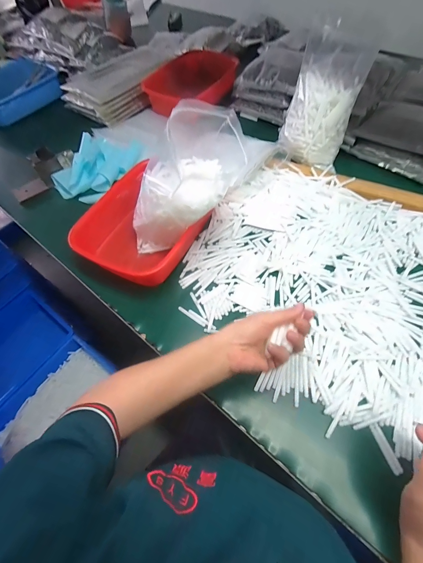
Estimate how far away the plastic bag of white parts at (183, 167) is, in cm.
46.7
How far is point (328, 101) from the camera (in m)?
0.518
